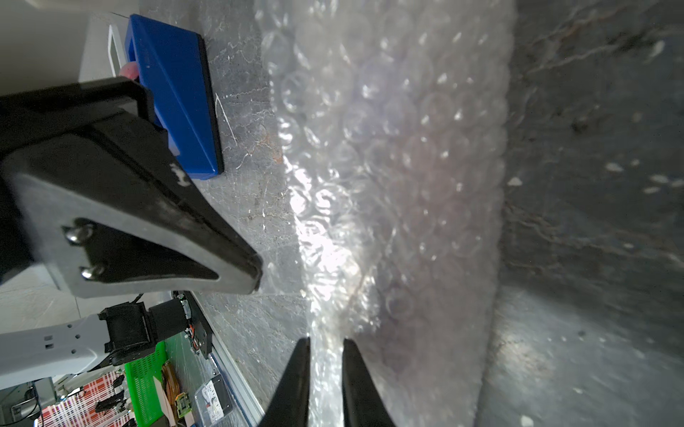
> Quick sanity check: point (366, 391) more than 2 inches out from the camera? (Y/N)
Y.
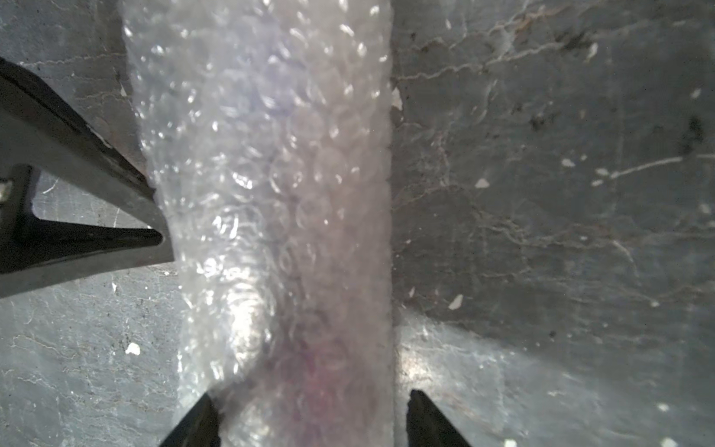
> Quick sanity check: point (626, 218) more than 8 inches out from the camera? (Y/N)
N.
